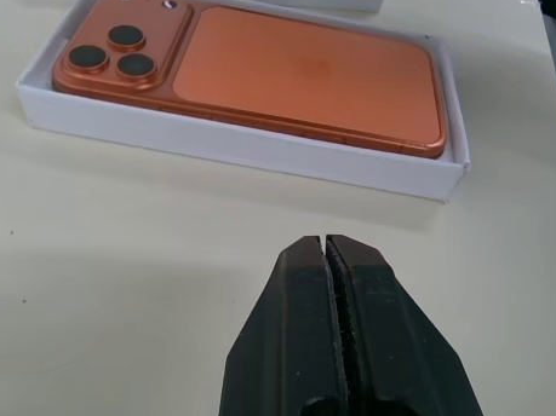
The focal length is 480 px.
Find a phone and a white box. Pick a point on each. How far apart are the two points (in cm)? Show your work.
Phone: pixel (155, 50), depth ≈ 19.3 cm
White box: pixel (51, 110), depth ≈ 18.4 cm
Difference across the image ≈ 4.6 cm
Depth difference = 19.3 - 18.4 = 0.9 cm
Distance = sqrt(difference across the image^2 + depth difference^2) = sqrt(4.6^2 + 0.9^2) = 4.7 cm
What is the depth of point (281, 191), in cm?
19.4
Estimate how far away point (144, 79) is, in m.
0.181
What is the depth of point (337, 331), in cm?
6.6
